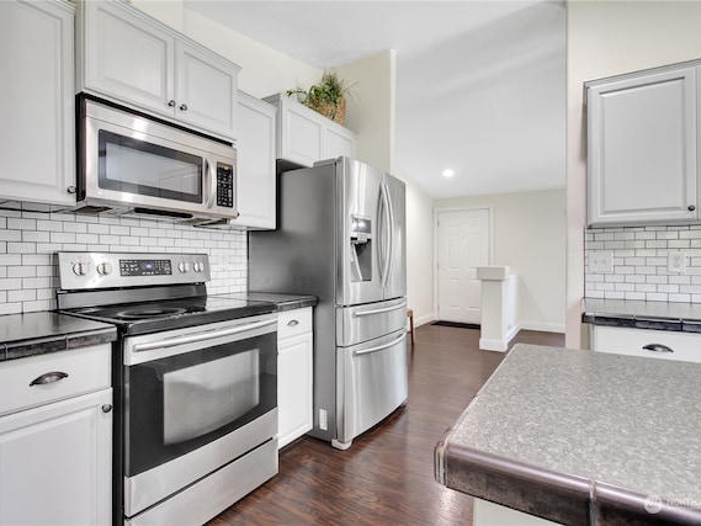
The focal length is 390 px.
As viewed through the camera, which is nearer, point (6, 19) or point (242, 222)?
point (6, 19)

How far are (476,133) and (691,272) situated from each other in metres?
3.18

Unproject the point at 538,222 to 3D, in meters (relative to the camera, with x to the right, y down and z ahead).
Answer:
(3.03, -0.66, 6.33)

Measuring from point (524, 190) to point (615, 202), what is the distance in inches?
180

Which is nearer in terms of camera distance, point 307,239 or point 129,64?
point 129,64

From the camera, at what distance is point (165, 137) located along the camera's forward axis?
1.77 meters

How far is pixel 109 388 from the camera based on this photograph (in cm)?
134

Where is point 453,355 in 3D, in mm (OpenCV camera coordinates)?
(1228, 1100, 4653)

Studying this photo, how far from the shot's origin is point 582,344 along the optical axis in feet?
7.84

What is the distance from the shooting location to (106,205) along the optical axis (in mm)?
1582

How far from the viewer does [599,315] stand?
1.89 metres

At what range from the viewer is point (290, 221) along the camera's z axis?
2.54 meters

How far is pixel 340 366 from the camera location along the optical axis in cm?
236

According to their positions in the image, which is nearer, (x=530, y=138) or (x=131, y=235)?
(x=131, y=235)

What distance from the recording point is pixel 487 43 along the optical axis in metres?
3.17

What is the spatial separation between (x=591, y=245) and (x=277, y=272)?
1981 millimetres

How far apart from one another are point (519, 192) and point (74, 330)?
6.56 meters

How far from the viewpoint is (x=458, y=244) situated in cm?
700

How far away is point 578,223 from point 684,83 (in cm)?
84

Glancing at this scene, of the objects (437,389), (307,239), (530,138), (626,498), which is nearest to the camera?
(626,498)

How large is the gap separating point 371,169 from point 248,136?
0.80 m

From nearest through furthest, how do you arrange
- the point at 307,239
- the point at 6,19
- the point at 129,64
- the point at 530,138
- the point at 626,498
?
the point at 626,498 < the point at 6,19 < the point at 129,64 < the point at 307,239 < the point at 530,138

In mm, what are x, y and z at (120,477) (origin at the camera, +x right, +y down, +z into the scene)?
(-824, 765, 1366)
